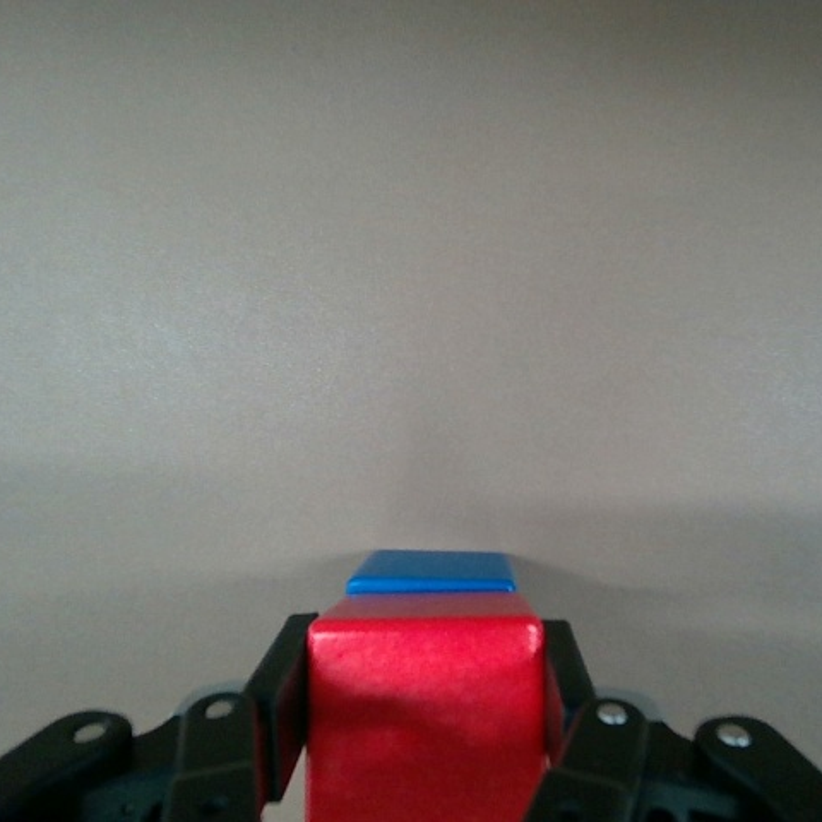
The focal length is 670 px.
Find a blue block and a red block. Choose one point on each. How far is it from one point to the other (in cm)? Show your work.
Blue block: at (389, 572), depth ≈ 19.9 cm
Red block: at (427, 684), depth ≈ 14.2 cm
Gap across the image ≈ 1.9 cm
Depth gap = 19.9 − 14.2 = 5.7 cm
Total distance = √(gap across the image² + depth gap²) = √(1.9² + 5.7²) = 6.0 cm
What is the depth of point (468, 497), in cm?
23.9
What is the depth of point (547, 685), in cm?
14.0
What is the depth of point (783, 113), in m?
0.24
